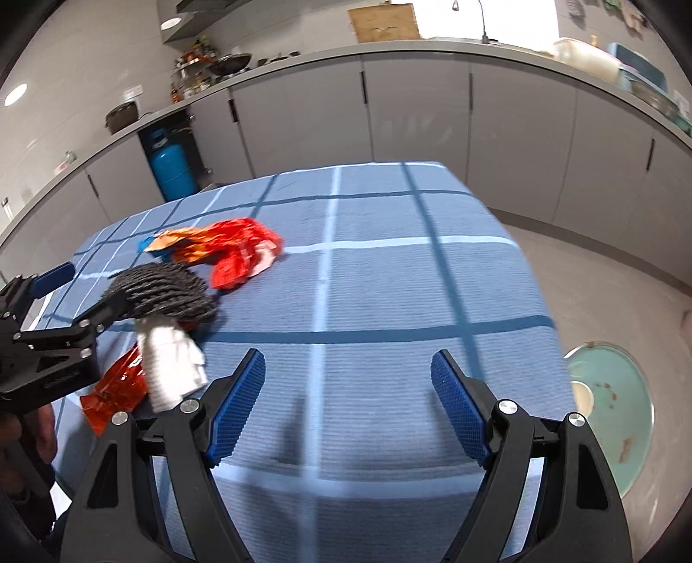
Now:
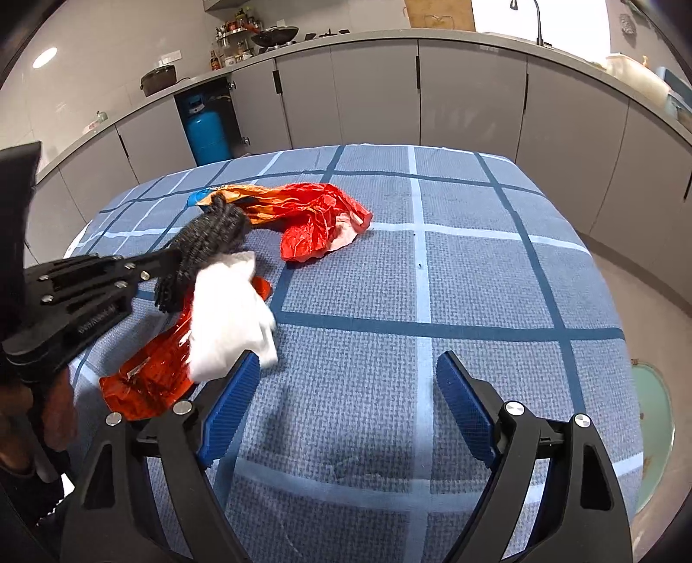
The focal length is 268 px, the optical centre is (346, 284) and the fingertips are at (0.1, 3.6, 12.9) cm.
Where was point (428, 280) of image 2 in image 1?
[328, 294]
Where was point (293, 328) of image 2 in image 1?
[217, 345]
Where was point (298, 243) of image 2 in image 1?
[223, 273]
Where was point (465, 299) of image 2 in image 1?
[361, 306]
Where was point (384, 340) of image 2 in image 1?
[284, 349]
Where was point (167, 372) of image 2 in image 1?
[127, 387]
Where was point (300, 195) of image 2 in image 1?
[225, 231]
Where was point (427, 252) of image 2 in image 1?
[332, 268]
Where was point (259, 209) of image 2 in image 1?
[195, 248]
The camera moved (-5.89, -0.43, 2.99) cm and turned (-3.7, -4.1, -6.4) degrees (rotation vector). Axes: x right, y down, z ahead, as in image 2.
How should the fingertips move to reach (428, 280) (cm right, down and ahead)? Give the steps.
Same point in image 1: (328, 294)
Lens distortion: small
Corrected for the turn = (328, 294) rotated by (3.7, 4.1, 6.4) degrees = (347, 276)
Shift in x = 347 - 428 = -81 px
Pixels from centre = 347 - 346 = 1 px
Depth = (focal length · move right - pixels from centre · move ahead) / shift = (268 · (-5.89) - 1 · 2.99) / (-81) = (-1578.52 - 2.99) / (-81) = -1581.51 / (-81) = 19.5 cm
Right of the camera ≈ 6.2 cm
Down from the camera ≈ -0.3 cm
From the fingertips = (right, down, depth) - fingertips = (6.2, -0.3, 19.5) - (0.1, 3.6, 12.9) = (6.1, -3.9, 6.6) cm
Would the fingertips close on that exact spot? no
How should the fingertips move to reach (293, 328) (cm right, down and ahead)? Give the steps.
Same point in image 1: (217, 345)
Lens distortion: too large to triangulate
Depth by eye ≈ 17.6 cm
Right of the camera ≈ -3.6 cm
Down from the camera ≈ 3.0 cm
From the fingertips = (right, down, depth) - fingertips = (-3.6, 3.0, 17.6) - (0.1, 3.6, 12.9) = (-3.7, -0.6, 4.7) cm
Would the fingertips close on that exact spot? no
